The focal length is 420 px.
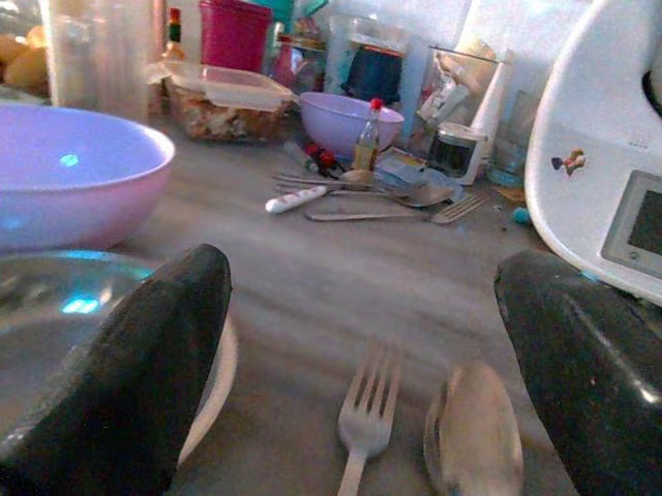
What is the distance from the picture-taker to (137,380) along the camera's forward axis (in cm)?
5.9

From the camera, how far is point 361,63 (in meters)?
0.61

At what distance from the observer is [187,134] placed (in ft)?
1.55

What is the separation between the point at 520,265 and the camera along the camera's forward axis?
0.295ft

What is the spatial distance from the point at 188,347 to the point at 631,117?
416 mm

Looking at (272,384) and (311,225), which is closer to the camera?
(272,384)

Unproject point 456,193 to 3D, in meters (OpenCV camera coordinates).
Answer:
(0.141, -0.053, 0.465)

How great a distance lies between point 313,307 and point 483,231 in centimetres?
22.9

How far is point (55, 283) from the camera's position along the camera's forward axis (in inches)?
7.48

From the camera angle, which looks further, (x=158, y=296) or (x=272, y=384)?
(x=272, y=384)

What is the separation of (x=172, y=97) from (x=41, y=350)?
0.36 m

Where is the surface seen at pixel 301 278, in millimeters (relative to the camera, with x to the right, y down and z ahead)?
(-18, 24, 270)

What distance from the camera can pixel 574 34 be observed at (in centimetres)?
38.6

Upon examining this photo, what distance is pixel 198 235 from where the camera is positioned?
11.46 inches

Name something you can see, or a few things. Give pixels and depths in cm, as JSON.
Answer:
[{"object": "lidded food box", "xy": [221, 98], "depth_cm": 43.2}, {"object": "steel bowl", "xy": [62, 309], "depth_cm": 18.8}, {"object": "small bottle", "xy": [362, 146], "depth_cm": 46.3}, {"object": "grey counter", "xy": [310, 269], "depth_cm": 28.1}]

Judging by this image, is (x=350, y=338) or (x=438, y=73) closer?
(x=350, y=338)

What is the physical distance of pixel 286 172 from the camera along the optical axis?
439 mm

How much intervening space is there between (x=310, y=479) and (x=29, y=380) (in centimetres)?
11.3
